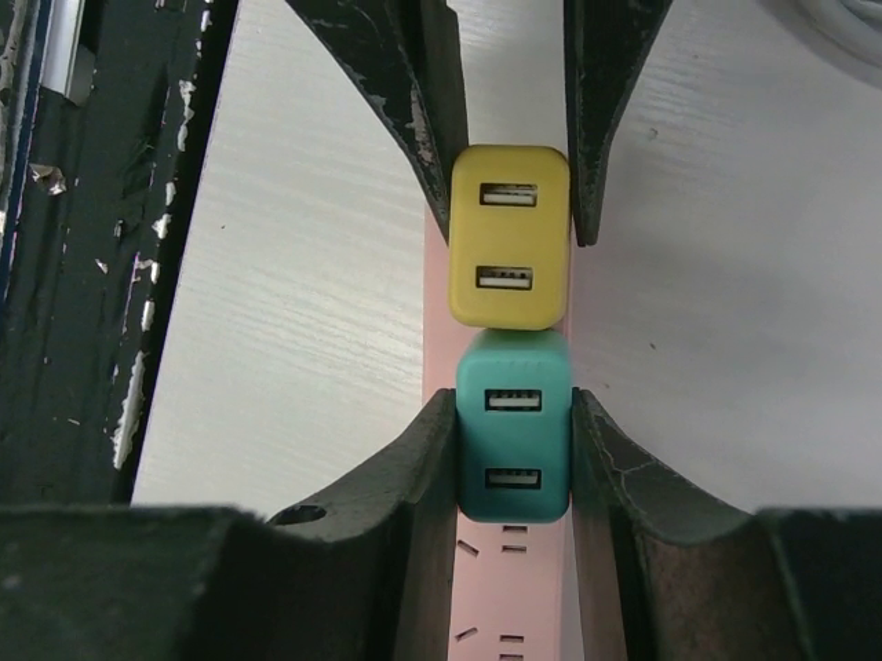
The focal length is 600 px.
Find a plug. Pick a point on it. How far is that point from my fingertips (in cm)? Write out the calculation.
Where the fingertips would meet: at (514, 399), depth ≈ 15.0 cm
Plug: at (509, 179), depth ≈ 12.7 cm
Ahead = object depth - fingertip depth = 12.7 - 15.0 = -2.3 cm
Right of the fingertips ≈ -0.1 cm
Down from the fingertips ≈ -4.9 cm
Distance = √(ahead² + right² + down²) = √((-2.3)² + (-0.1)² + (-4.9)²) = 5.4 cm
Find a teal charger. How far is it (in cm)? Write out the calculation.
Pixel: (513, 384)
Edge pixels: (514, 331), (514, 522)
Apparent size = 522 - 331 = 191 px
True size ≈ 4.3 cm
Distance from the camera = focal length × true size / apparent size = 600 × 4.3 / 191 = 13.5 cm
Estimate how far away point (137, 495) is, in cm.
22.9
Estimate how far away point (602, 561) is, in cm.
7.5
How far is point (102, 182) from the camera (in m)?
0.217
